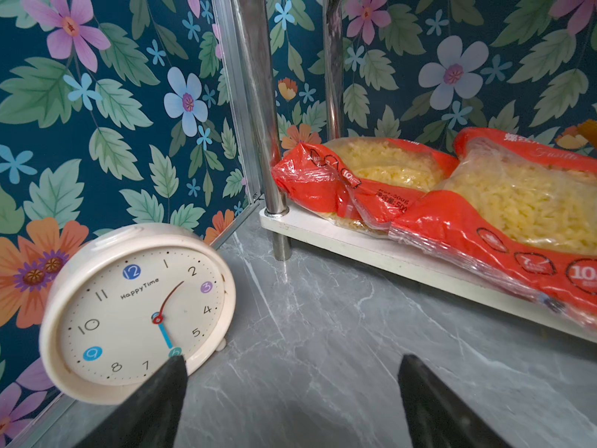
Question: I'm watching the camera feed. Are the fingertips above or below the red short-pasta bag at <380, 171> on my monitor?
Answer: below

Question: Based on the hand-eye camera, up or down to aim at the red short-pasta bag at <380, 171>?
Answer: up

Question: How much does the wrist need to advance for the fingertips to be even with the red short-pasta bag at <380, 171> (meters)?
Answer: 0.187

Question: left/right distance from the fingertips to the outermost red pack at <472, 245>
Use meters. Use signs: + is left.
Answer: -0.117

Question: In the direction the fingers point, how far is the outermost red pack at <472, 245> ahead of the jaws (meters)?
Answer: 0.077

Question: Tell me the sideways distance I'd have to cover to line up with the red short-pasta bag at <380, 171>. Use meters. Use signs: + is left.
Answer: -0.089

